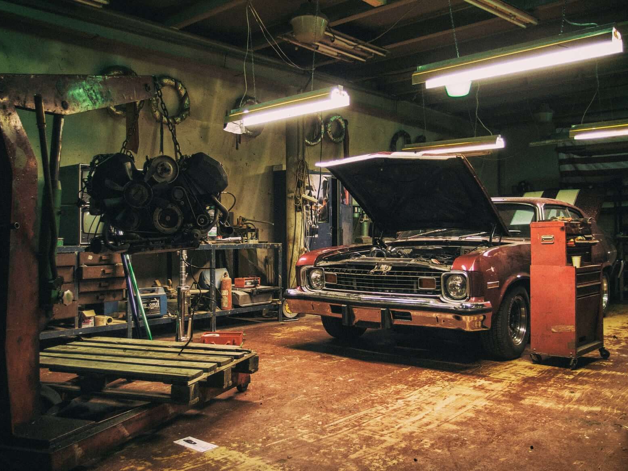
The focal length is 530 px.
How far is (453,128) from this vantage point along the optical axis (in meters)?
13.2

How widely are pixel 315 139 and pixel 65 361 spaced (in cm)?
640

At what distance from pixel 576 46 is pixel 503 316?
7.55 ft

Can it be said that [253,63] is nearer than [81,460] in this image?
No

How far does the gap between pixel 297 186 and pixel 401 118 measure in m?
4.20

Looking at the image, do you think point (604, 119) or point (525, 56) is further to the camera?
point (604, 119)

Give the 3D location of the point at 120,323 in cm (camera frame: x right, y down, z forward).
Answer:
(-203, 93, 552)

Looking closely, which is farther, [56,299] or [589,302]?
[589,302]

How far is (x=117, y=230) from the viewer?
3.04m

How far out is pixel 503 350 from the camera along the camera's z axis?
15.5ft

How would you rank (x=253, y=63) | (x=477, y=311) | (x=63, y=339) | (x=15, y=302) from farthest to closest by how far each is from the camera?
(x=253, y=63) → (x=63, y=339) → (x=477, y=311) → (x=15, y=302)

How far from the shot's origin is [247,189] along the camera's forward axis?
322 inches

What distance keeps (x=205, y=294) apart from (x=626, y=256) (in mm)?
8298

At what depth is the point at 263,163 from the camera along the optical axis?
8.47 m

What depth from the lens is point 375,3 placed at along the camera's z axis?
557cm

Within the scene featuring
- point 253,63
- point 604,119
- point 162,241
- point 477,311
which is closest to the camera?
point 162,241

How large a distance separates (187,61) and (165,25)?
654 mm

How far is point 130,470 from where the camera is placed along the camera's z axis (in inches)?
102

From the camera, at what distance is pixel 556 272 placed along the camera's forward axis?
4464 millimetres

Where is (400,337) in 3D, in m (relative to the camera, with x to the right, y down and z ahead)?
(0.98, 1.15, 5.97)

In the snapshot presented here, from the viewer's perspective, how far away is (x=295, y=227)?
26.5 ft

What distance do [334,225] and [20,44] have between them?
498cm

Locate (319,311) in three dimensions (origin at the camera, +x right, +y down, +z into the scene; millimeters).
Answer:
(52, 726, 5047)
